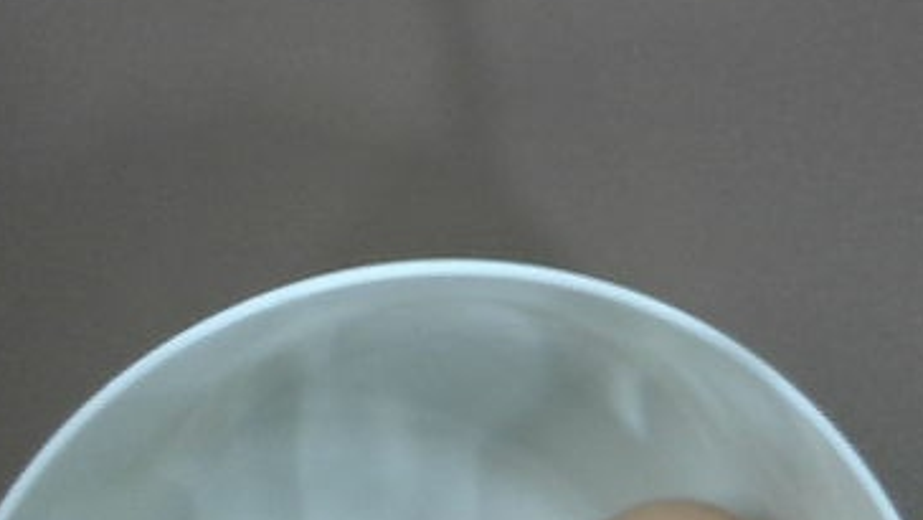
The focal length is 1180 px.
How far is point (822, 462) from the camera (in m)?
0.16
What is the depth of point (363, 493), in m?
0.18
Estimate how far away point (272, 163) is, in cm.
18.3
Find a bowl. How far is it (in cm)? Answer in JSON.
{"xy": [325, 498], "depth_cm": 17.8}
